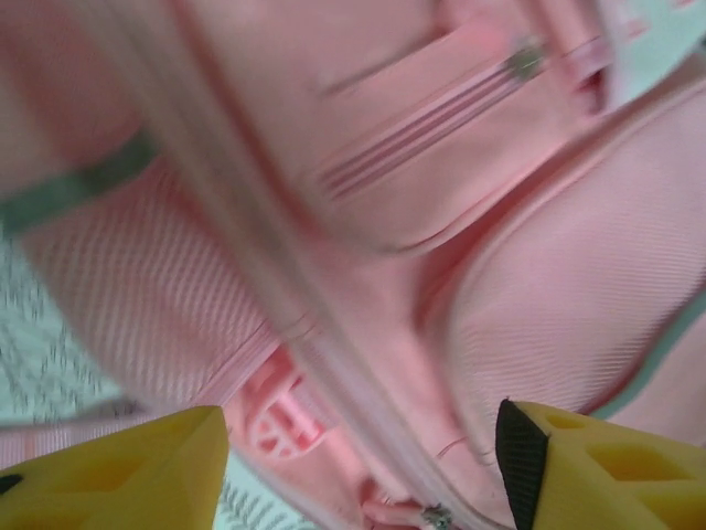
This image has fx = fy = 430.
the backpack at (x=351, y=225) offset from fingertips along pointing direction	6cm.
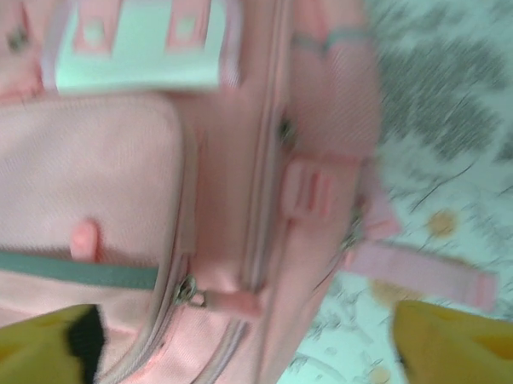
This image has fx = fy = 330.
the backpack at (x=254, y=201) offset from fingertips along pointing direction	9cm.
